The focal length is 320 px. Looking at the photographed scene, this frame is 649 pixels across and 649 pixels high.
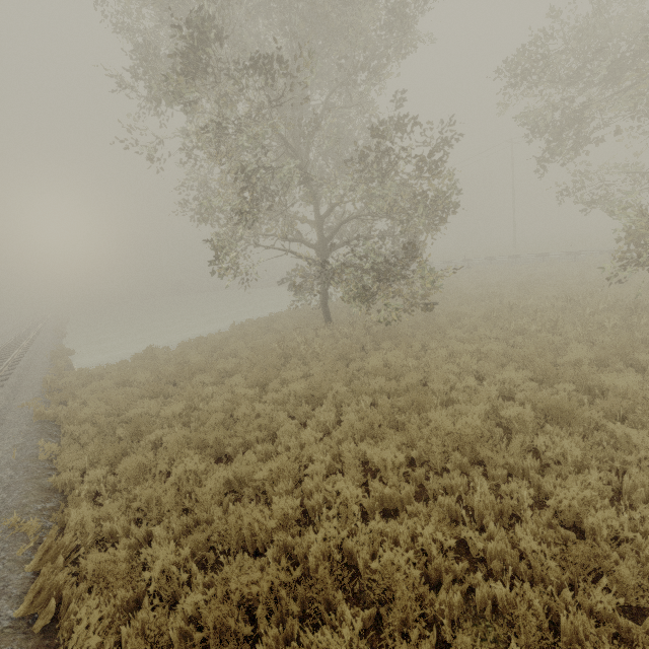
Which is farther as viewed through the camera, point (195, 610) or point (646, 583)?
point (195, 610)

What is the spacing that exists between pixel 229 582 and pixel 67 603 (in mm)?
1987

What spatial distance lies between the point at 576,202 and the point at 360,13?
12.1 m

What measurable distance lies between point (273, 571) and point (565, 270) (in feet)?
78.6

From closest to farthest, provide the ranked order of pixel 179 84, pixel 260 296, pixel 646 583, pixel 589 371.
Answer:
pixel 646 583, pixel 589 371, pixel 179 84, pixel 260 296

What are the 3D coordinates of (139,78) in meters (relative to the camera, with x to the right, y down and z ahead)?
(-6.33, -8.41, 11.09)

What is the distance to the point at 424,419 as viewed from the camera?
6.87 metres

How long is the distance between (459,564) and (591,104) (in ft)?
53.2

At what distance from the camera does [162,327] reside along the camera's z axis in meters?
31.8

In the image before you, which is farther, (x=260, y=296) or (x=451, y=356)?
(x=260, y=296)

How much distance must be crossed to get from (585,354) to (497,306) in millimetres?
6443

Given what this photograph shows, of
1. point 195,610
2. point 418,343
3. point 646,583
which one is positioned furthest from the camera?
point 418,343

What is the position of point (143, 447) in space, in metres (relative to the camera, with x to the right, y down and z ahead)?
(-4.32, 2.94, 7.74)

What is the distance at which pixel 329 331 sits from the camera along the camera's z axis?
1438 centimetres

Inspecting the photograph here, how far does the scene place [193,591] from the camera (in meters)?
4.02

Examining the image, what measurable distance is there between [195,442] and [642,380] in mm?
9878

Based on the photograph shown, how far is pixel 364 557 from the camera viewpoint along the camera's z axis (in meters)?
4.01

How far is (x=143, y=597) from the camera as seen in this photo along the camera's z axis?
4.09m

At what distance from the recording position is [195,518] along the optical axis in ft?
17.2

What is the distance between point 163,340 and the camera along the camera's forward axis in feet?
76.6

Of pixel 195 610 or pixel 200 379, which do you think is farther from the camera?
pixel 200 379
